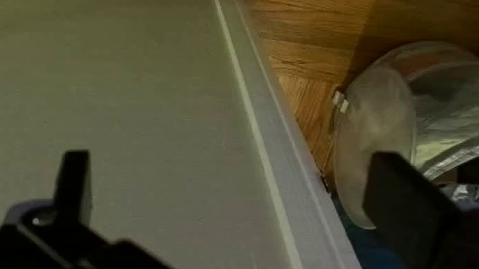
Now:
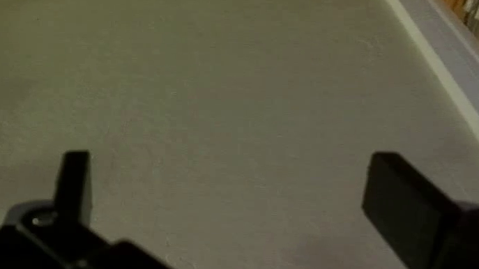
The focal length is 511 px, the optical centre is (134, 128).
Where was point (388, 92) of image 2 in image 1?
[219, 176]
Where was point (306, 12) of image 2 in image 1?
[171, 96]
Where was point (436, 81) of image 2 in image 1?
[260, 170]
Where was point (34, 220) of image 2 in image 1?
on the gripper
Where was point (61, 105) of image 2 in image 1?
out of view
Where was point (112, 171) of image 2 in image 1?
out of view
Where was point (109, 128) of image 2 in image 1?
out of view
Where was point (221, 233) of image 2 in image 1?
out of view
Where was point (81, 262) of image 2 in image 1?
on the gripper
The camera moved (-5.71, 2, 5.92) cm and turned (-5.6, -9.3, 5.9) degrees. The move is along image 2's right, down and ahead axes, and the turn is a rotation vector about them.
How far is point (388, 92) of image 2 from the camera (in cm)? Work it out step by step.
Same point in image 1: (219, 176)
Lens distortion: small
With the camera's turn undone = (219, 176) rotated by (5.6, 9.3, -5.9) degrees = (309, 113)
Parallax in x = 309 − 388 = -79 px
Pixels from centre = 309 − 134 = 175 px
Depth = (focal length × move right − pixels from centre × move ahead) / parallax = (511 × (-5.71) − 175 × 5.92) / (-79) = (-2917.81 − 1036) / (-79) = -3953.81 / (-79) = 50.0 cm
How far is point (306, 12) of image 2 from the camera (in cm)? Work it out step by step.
Same point in image 1: (171, 96)
Lens distortion: small
With the camera's turn undone = (171, 96) rotated by (5.6, 9.3, -5.9) degrees = (251, 36)
Parallax in x = 251 − 306 = -55 px
Pixels from centre = 251 − 134 = 117 px
Depth = (focal length × move right − pixels from centre × move ahead) / parallax = (511 × (-5.71) − 117 × 5.92) / (-55) = (-2917.81 − 692.64) / (-55) = -3610.45 / (-55) = 65.6 cm
